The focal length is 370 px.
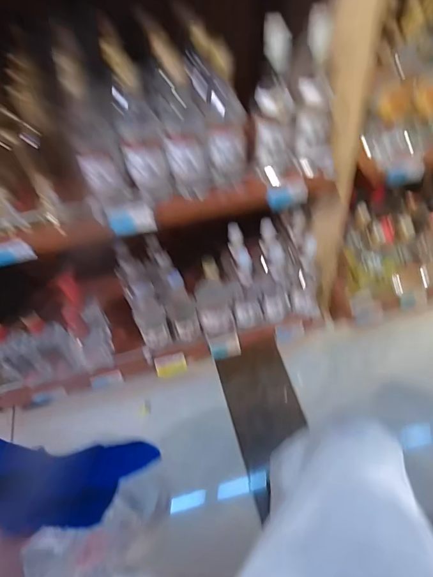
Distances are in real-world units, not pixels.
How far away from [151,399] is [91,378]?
0.675ft

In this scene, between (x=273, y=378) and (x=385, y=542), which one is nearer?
(x=385, y=542)

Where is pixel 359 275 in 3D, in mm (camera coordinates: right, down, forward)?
(400, -37, 1050)

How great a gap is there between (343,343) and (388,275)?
0.334 metres

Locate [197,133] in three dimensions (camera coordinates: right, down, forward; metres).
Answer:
(-0.035, -0.289, 0.699)

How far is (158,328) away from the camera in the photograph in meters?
0.968

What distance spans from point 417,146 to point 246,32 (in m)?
0.443

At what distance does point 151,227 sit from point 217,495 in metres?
0.706

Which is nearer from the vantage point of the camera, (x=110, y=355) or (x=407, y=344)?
(x=110, y=355)

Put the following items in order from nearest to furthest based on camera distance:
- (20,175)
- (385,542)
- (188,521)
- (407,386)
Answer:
(385,542) < (20,175) < (188,521) < (407,386)

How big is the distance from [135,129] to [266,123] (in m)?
0.244

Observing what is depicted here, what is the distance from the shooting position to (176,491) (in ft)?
3.092

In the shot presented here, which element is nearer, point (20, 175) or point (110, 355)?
point (20, 175)

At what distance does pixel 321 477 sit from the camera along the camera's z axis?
474 mm

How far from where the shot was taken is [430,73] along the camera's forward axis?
28.63 inches

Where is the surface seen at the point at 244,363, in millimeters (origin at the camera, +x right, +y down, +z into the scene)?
(89, 236, 1179)

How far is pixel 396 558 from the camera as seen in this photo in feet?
1.307

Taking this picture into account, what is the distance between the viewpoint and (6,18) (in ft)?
2.200

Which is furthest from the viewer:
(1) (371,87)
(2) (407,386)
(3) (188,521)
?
(2) (407,386)

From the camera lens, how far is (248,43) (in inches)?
30.75

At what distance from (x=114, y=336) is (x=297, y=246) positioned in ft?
1.933

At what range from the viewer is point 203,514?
0.951m

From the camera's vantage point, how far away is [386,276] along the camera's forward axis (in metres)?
1.056
